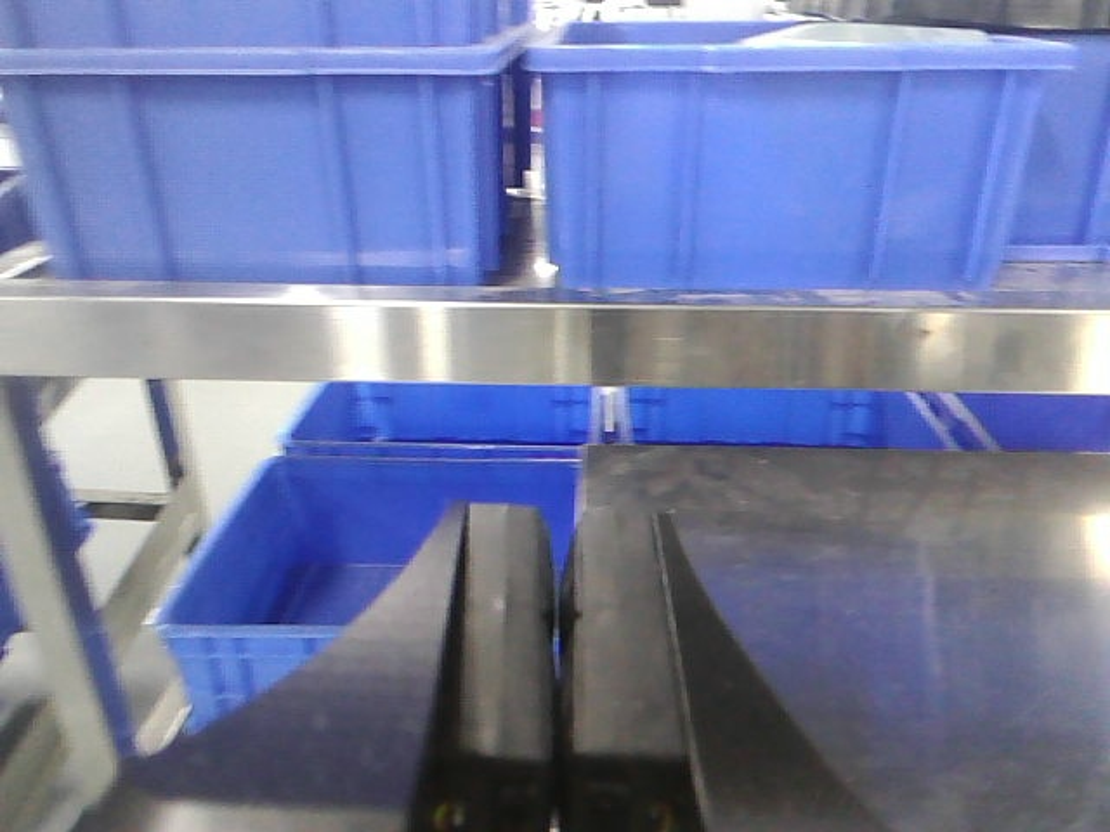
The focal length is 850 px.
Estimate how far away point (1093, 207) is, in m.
0.625
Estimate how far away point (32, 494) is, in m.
0.686
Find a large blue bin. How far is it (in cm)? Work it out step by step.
Location: (261, 163)
Opposite edges: (265, 46), (275, 282)
Size in pixels = sqrt((275 - 265)^2 + (282 - 46)^2) = 236 px
Actual size ≈ 15.8 cm
Depth = focal length * actual size / size in pixels = 850 * 15.8 / 236 = 56.9 cm
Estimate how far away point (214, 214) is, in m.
0.601
